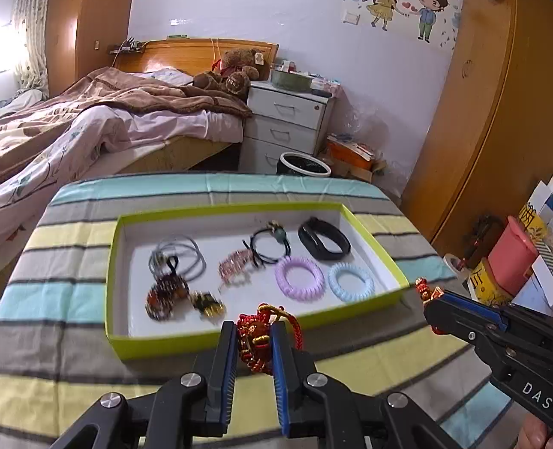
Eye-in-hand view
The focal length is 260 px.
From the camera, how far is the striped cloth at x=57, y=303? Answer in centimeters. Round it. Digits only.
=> 17
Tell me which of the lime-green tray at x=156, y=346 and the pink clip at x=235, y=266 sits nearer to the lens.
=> lime-green tray
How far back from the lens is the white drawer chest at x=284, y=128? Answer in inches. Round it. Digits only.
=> 50
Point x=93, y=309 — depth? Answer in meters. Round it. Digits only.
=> 0.18
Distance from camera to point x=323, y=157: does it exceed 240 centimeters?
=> No.
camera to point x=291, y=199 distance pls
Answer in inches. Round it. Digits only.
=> 16
